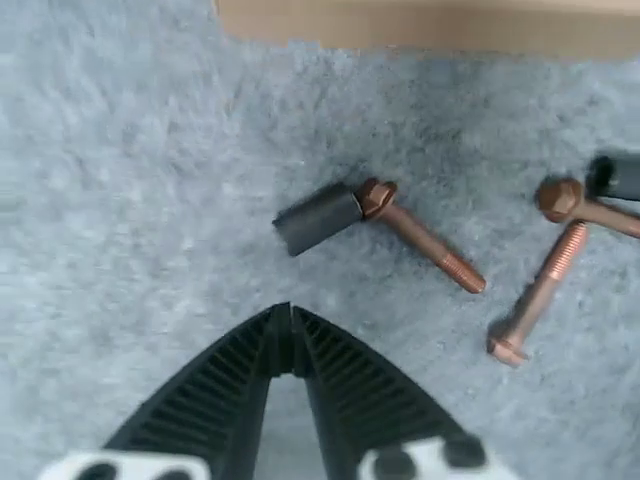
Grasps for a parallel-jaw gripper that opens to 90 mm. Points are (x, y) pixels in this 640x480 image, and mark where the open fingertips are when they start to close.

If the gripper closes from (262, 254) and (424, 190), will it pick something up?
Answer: Yes

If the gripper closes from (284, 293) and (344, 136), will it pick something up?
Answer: Yes

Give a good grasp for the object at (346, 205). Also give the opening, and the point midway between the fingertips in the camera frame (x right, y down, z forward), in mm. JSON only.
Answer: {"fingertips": [[380, 257], [398, 160]], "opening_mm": 43, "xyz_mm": [31, -13, 198]}

